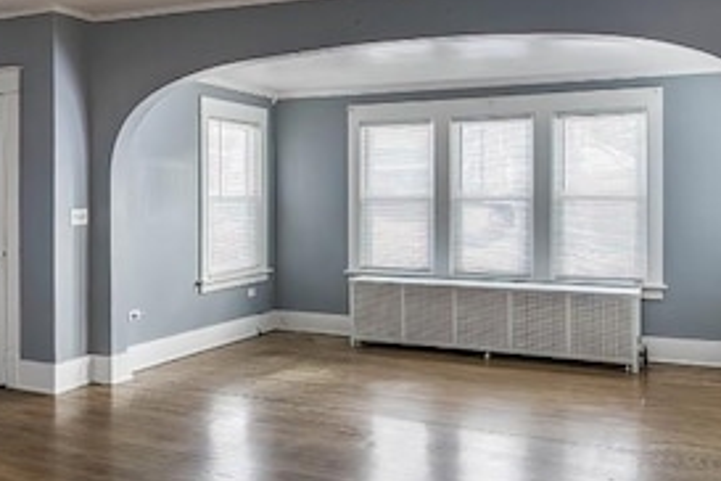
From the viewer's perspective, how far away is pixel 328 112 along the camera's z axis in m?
8.18

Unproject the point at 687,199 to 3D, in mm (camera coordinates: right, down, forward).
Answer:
(2663, -340, 6908)

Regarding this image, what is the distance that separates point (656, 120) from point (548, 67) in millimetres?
1004

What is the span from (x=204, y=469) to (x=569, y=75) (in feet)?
15.5

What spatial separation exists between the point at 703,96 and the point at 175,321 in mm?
4746

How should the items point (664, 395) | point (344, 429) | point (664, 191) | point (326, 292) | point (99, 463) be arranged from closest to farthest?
point (99, 463) < point (344, 429) < point (664, 395) < point (664, 191) < point (326, 292)

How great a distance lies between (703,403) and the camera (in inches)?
221

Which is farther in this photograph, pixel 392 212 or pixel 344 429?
pixel 392 212

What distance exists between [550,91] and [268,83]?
2585 mm

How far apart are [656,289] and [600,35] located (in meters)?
3.16

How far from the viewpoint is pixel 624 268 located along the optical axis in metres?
7.09

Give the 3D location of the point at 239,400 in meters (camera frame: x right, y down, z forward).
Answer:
(-0.84, 1.08, 5.48)

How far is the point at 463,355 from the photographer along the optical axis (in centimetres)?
722

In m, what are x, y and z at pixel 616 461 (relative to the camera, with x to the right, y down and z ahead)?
(1.30, 1.14, 4.33)

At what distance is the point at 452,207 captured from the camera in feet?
25.2

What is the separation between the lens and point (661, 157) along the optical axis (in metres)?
6.93

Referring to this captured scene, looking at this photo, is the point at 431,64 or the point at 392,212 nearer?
the point at 431,64

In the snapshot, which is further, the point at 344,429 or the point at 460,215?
the point at 460,215

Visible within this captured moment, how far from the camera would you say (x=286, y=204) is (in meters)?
8.42

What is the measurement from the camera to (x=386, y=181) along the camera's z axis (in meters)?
7.97

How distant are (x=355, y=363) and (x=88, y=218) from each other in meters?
2.50

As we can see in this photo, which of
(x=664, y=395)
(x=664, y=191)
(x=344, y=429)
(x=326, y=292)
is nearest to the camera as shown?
(x=344, y=429)

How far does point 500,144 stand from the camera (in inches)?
295
